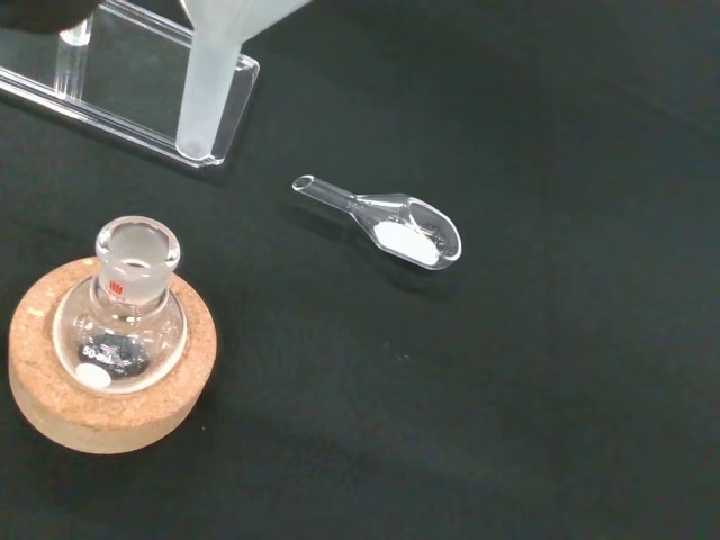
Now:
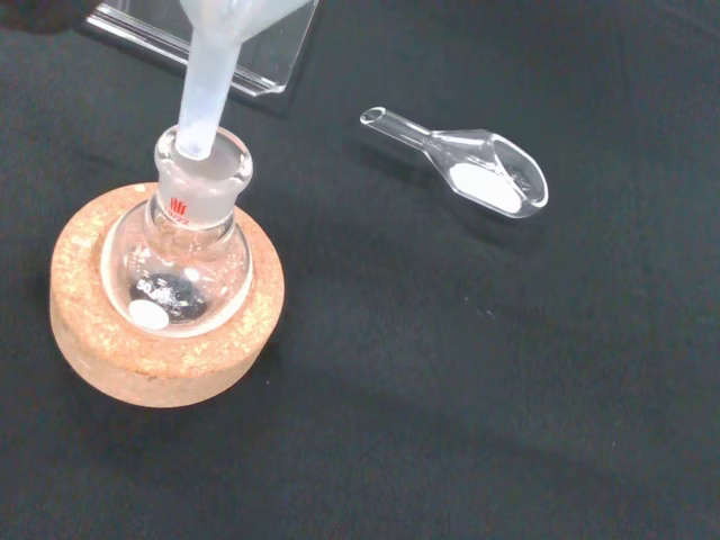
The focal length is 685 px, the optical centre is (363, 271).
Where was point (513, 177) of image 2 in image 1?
[431, 233]
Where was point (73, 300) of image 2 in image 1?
[28, 364]
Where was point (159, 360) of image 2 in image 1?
[102, 415]
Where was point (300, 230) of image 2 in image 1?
[236, 288]
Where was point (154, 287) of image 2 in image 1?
[98, 352]
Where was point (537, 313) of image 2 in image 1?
[450, 355]
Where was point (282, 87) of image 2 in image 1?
[221, 159]
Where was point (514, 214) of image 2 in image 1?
[432, 266]
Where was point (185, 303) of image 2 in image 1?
[127, 362]
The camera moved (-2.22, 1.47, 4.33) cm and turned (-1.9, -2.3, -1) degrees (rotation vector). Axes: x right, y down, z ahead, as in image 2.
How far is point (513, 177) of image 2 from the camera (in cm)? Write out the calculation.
In image 1: (431, 233)
Lens distortion: small
Corrected for the turn = (431, 233) rotated by (1.9, 2.3, 1) degrees = (460, 211)
Disparity in x = 460 - 513 = -53 px
Pixels from centre = 460 - 363 = 97 px
Depth = (focal length * move right - pixels from centre * move ahead) / disparity = (685 * (-2.22) - 97 * 4.33) / (-53) = (-1520.7 - 420.01) / (-53) = -1940.71 / (-53) = 36.6 cm
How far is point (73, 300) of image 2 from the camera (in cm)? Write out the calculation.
In image 1: (28, 364)
Lens distortion: small
Corrected for the turn = (28, 364) rotated by (1.9, 2.3, 1) degrees = (61, 334)
Disparity in y = 334 - 300 = 34 px
Pixels from centre = 334 - 271 = 63 px
Depth = (focal length * move down - pixels from centre * move ahead) / disparity = (685 * 1.47 - 63 * 4.33) / 34 = (1006.95 - 272.79) / 34 = 734.16 / 34 = 21.6 cm
